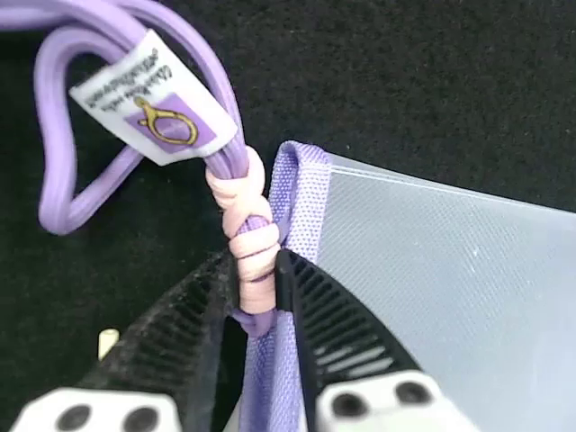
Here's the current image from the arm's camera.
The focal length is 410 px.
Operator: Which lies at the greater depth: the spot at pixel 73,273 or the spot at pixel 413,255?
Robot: the spot at pixel 413,255
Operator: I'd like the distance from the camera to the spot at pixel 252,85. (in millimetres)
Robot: around 139 millimetres
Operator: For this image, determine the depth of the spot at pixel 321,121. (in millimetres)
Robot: around 149 millimetres
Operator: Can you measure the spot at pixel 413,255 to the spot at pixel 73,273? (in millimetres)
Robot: around 128 millimetres
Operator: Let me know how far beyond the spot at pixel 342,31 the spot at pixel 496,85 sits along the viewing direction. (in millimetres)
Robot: around 27 millimetres
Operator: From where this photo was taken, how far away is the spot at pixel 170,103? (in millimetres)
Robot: around 97 millimetres
